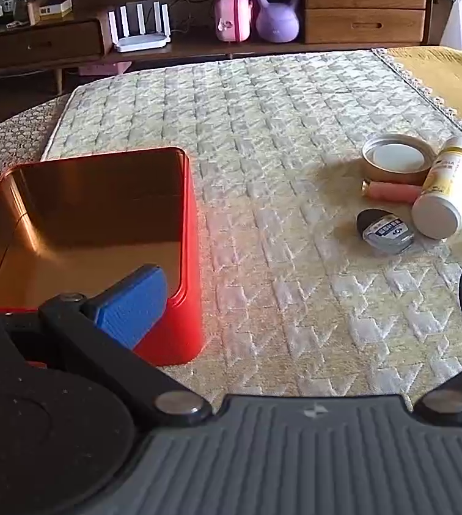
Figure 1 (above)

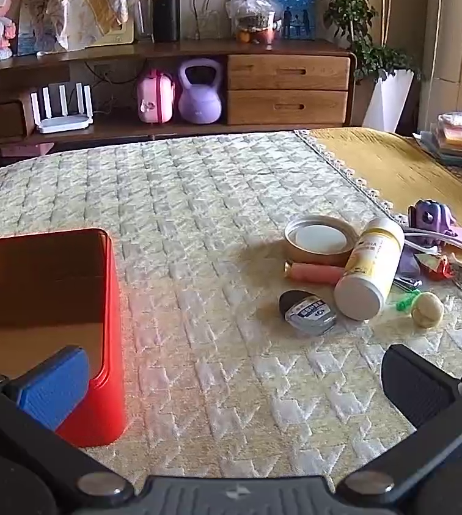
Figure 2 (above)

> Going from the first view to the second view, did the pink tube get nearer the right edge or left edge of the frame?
Left edge
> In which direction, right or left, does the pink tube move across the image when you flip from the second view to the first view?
Right
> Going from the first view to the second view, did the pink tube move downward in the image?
Yes
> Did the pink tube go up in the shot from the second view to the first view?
Yes
